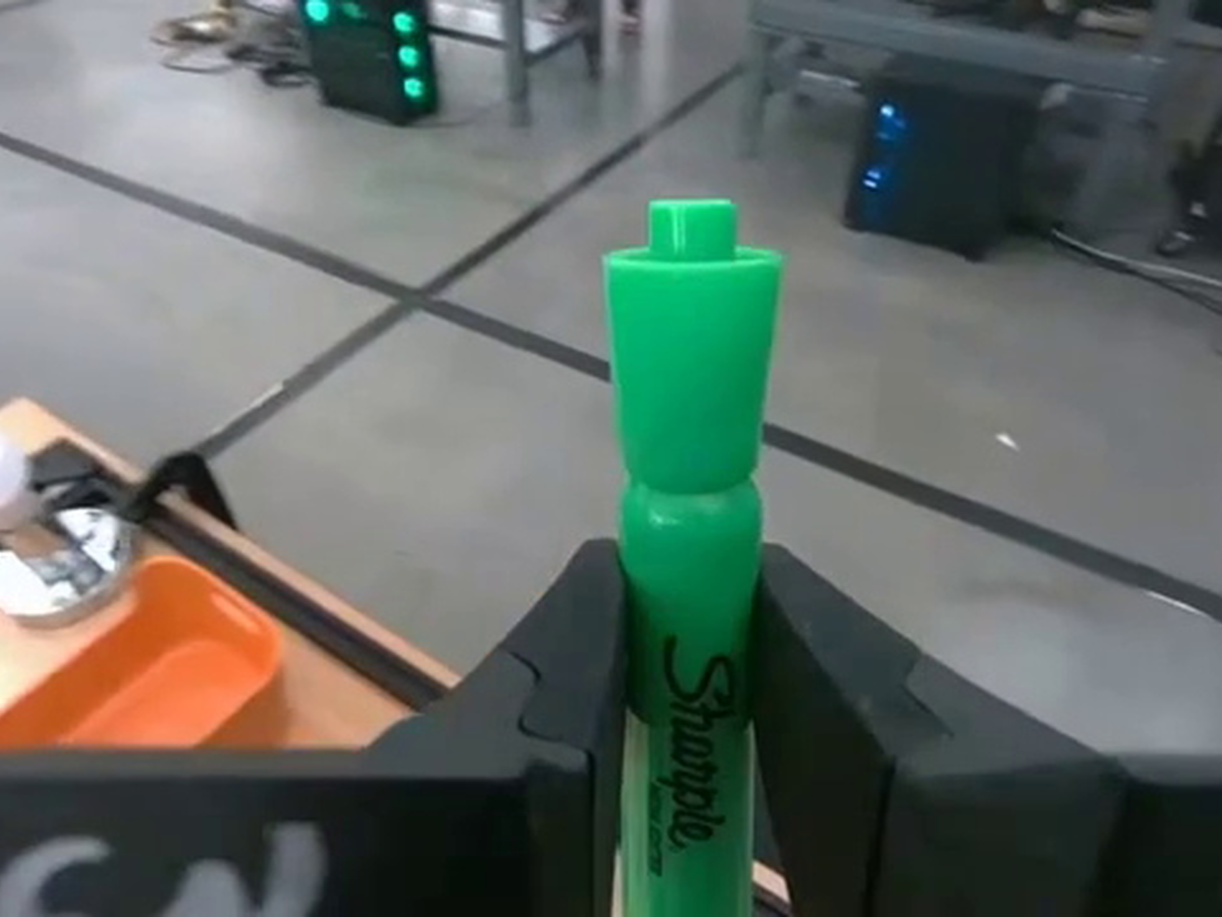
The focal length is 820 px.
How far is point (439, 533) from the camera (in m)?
1.804
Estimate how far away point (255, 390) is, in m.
2.190
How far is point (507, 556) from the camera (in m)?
1.752
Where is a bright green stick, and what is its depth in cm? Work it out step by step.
Pixel: (683, 436)
Edge pixels: (619, 557), (759, 557)
Size in pixels = 759 - 619 = 140 px
True size: about 1.6 cm
Distance = focal length * true size / size in pixels = 820 * 1.6 / 140 = 9.4 cm
